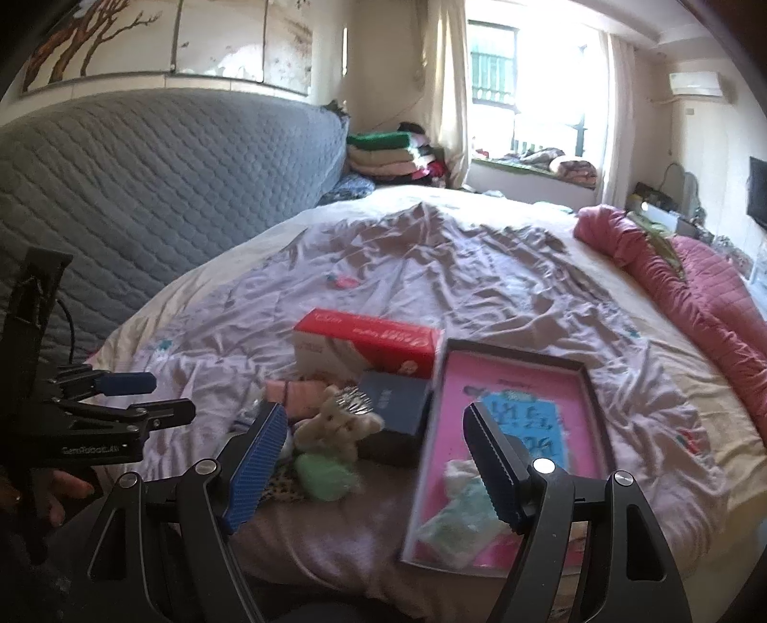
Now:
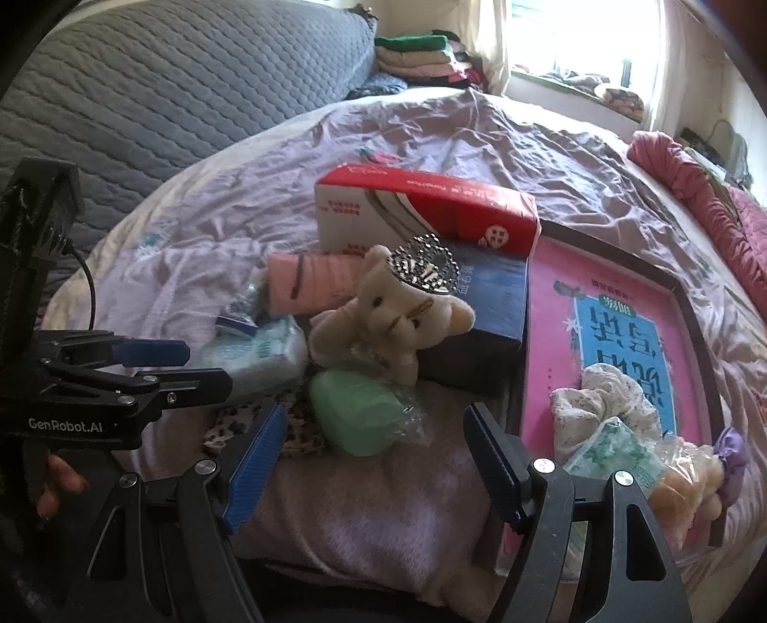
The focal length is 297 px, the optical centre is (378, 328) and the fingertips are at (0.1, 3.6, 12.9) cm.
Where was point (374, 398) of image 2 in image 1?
[332, 467]
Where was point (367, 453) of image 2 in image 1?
[330, 498]
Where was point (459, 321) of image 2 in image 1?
[374, 427]
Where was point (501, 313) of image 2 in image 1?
[404, 418]
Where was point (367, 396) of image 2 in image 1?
[328, 466]
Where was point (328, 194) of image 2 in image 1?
[302, 337]
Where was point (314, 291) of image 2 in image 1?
[295, 405]
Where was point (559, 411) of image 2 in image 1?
[446, 474]
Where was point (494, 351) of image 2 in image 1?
[404, 440]
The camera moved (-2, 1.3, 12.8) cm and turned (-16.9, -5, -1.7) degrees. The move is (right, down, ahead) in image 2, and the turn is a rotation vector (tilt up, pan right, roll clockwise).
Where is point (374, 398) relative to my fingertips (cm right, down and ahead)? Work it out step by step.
In image 1: (332, 467)
Lens distortion: too large to triangulate
Estimated depth ≈ 14.3 cm
Right of the camera = (x - centre x) × depth / focal length = (374 - 378) × 14.3 / 297 = -0.2 cm
Down from the camera = (y - centre y) × depth / focal length = (398 - 328) × 14.3 / 297 = 3.4 cm
From the fingertips = (right, down, depth) - fingertips = (-0.2, 3.4, 14.3) - (0.1, 3.6, 12.9) = (-0.3, -0.2, 1.4) cm
Between the fingers? maybe
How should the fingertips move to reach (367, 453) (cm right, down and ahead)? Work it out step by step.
In image 1: (330, 498)
Lens distortion: too large to triangulate
Estimated depth ≈ 14.8 cm
Right of the camera ≈ -0.5 cm
Down from the camera ≈ 6.7 cm
From the fingertips = (right, down, depth) - fingertips = (-0.5, 6.7, 14.8) - (0.1, 3.6, 12.9) = (-0.6, 3.1, 1.9) cm
Between the fingers? no
